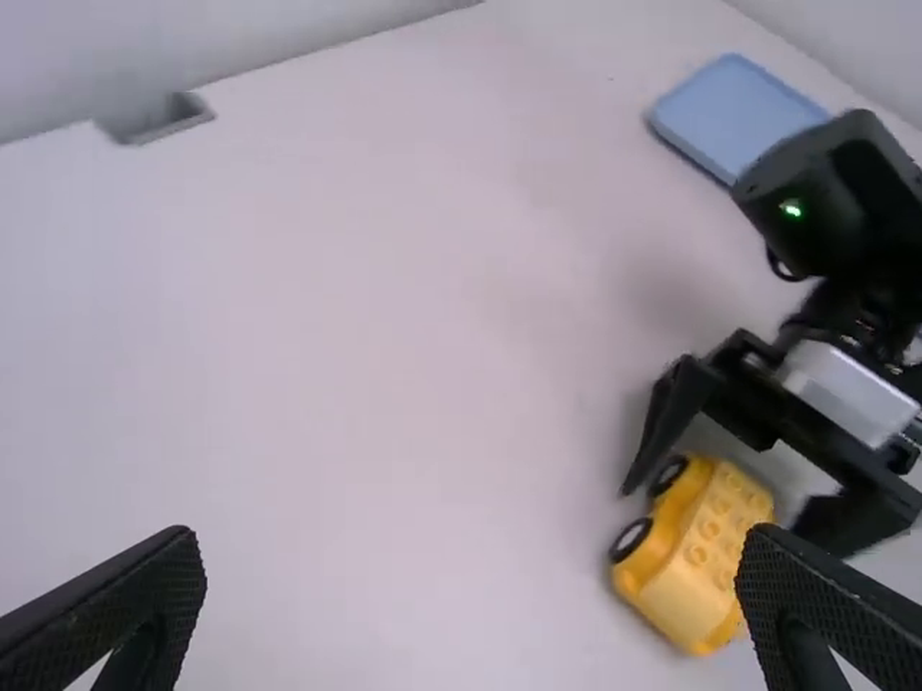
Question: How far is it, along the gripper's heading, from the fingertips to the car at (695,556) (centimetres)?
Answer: 11.4 cm

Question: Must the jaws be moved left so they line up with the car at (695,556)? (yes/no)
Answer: No

